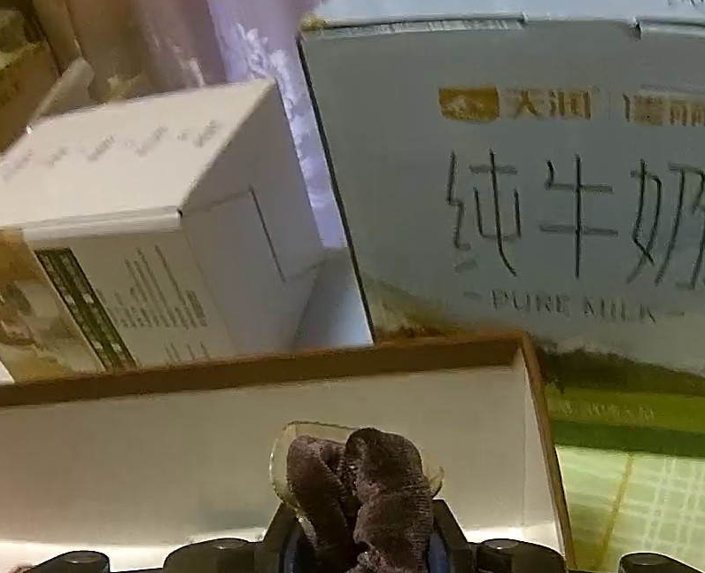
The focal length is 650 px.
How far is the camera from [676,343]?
0.746 ft

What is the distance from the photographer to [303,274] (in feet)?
1.289

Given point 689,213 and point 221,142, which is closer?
point 689,213

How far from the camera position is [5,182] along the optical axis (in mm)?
336

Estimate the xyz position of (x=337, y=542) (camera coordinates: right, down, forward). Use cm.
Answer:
(-0.3, 4.4, 10.7)

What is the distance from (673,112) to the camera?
0.173 m

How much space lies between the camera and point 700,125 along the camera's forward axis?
0.172 m

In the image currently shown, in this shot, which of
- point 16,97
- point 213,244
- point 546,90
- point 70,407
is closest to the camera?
point 546,90

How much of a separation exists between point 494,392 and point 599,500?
102 millimetres

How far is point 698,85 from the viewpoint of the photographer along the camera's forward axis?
0.164m

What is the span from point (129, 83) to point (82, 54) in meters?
0.182

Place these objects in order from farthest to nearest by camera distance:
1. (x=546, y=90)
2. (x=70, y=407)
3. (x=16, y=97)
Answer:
1. (x=16, y=97)
2. (x=70, y=407)
3. (x=546, y=90)

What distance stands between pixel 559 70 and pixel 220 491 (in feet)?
0.645

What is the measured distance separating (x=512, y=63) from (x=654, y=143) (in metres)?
0.049

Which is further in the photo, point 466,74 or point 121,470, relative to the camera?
point 121,470

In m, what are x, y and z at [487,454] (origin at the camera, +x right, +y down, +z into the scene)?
(0.048, 0.059, 0.226)

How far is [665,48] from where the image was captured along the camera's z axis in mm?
161

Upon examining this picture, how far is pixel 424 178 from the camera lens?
219 mm

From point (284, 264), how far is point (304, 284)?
0.031 m

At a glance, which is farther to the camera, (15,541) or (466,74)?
(15,541)

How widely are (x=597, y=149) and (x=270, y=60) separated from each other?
123.0 centimetres

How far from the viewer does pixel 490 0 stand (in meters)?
0.188

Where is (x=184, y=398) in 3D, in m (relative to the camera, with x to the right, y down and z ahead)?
(-0.057, 0.037, 0.219)
